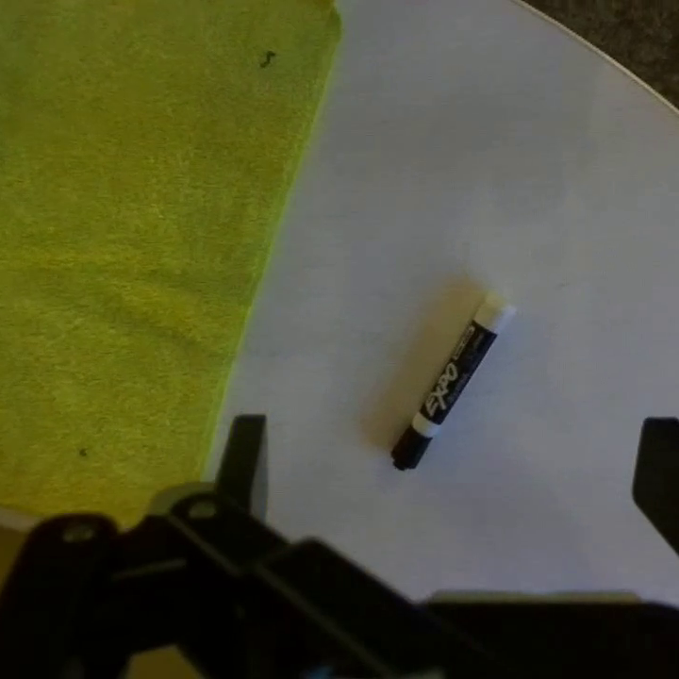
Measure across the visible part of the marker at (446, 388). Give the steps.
Real size ~ 12.6 cm
Edges: (398, 469), (500, 298)
Apparent size = sqrt((500 - 398)**2 + (469 - 298)**2) = 199 px
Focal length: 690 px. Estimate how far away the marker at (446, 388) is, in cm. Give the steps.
Depth = focal length * real size / apparent size = 690 * 12.6 / 199 = 43.7 cm
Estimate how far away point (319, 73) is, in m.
0.371
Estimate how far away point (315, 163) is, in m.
0.388
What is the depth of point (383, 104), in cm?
37.5
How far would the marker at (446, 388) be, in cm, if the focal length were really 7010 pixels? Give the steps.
Depth = focal length * real size / apparent size = 7010 * 12.6 / 199 = 443.8 cm
